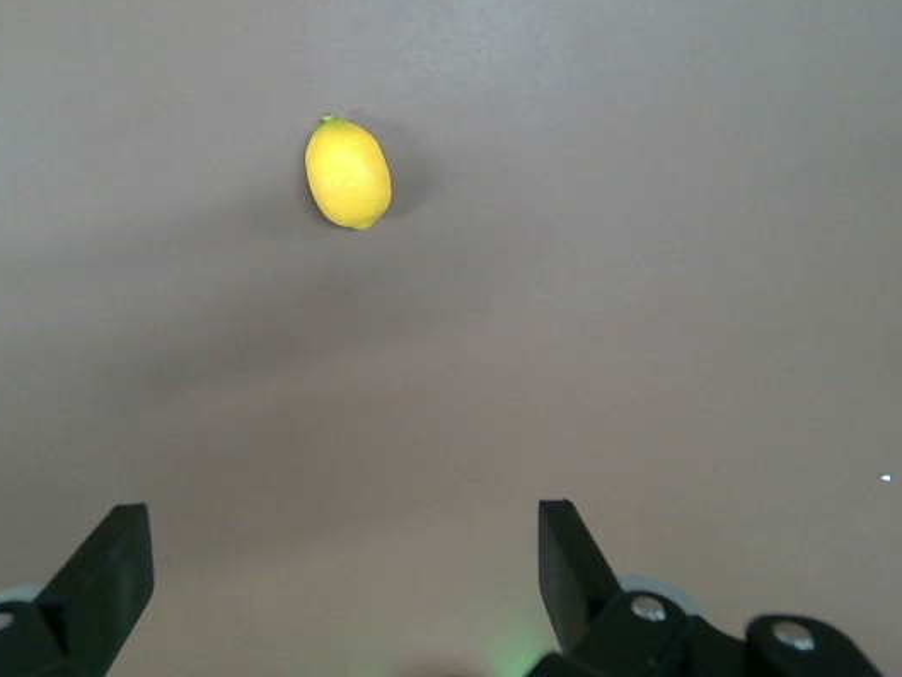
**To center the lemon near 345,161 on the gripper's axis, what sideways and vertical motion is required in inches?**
Roughly 0.7 inches to the left and 4.0 inches up.

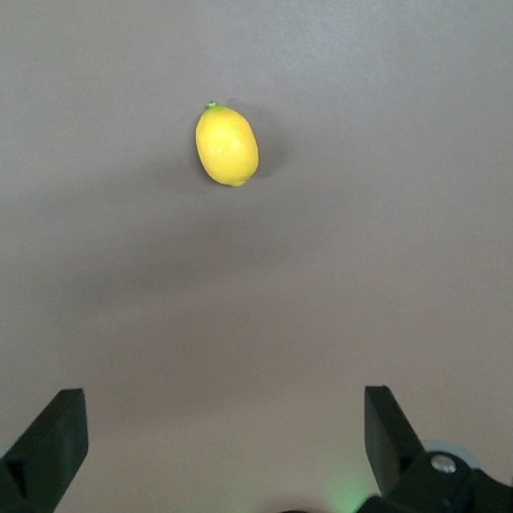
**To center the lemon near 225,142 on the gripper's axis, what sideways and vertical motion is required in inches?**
Roughly 0.7 inches to the left and 4.0 inches up.

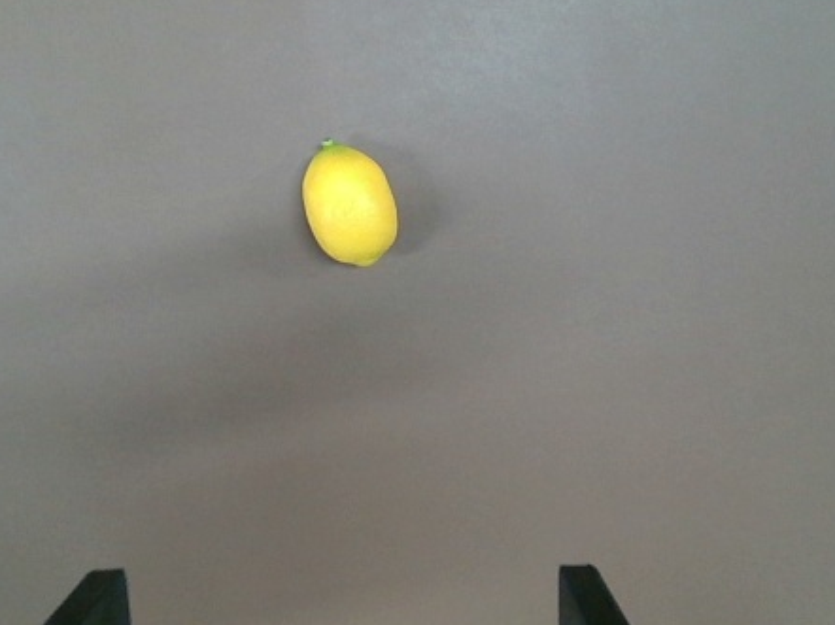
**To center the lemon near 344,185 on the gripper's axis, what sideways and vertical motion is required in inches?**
Roughly 0.7 inches to the left and 4.1 inches up.

